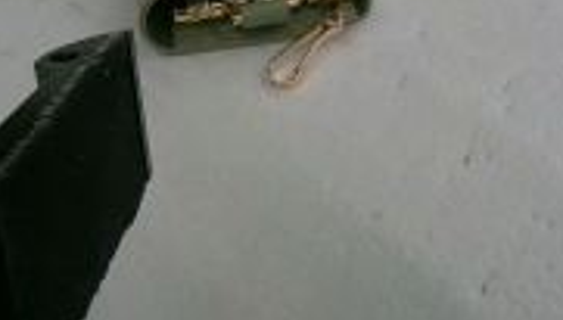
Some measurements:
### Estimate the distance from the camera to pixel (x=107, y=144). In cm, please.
10 centimetres

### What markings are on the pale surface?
It has a few small dark specks scattered over it.

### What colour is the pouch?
Muted green

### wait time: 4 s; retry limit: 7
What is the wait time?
4 s

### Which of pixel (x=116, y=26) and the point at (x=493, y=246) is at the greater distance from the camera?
pixel (x=116, y=26)

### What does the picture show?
A small case or pouch with a metal clip lies at the top of a pale surface, with a dark gripper part on the left.

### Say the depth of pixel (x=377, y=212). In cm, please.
16 centimetres

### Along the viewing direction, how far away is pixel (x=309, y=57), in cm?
18 centimetres

